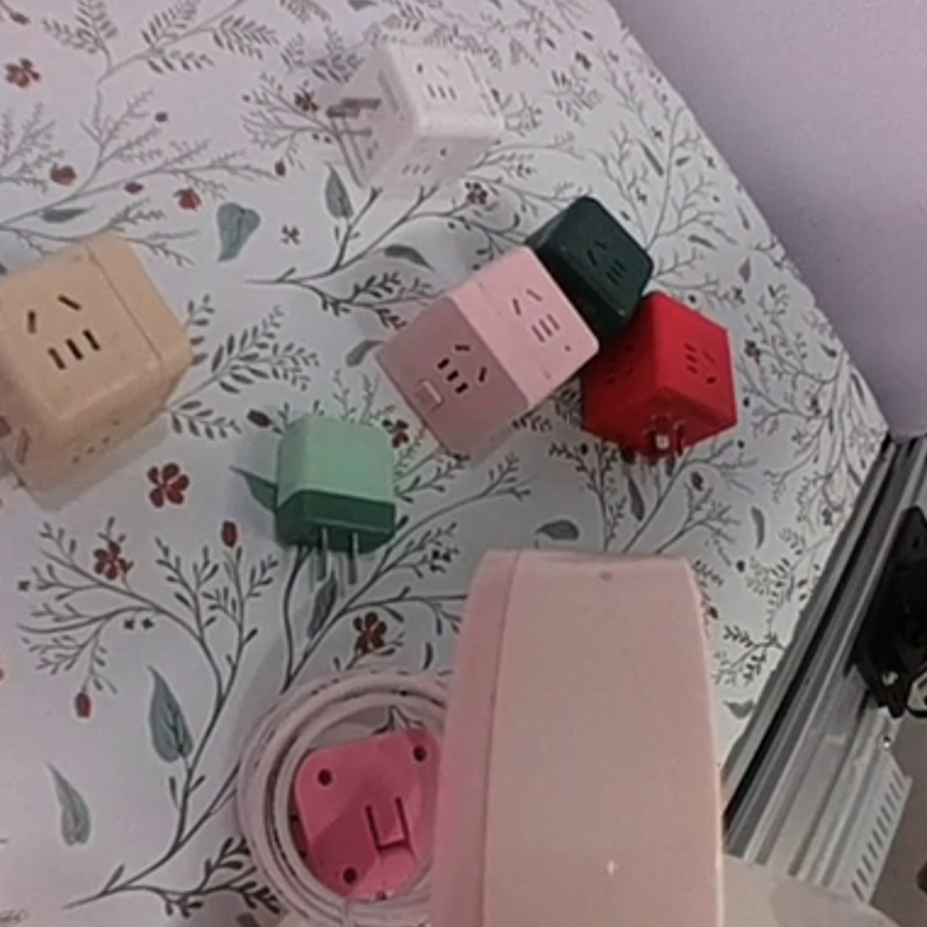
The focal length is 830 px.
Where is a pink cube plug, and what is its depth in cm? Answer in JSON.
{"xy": [490, 349], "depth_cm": 31.5}
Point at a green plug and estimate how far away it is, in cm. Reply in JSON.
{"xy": [334, 463], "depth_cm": 29.4}
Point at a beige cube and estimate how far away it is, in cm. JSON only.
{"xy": [79, 349], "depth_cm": 20.9}
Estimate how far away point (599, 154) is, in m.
0.51
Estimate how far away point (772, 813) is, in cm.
45.1
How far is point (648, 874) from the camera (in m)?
0.07
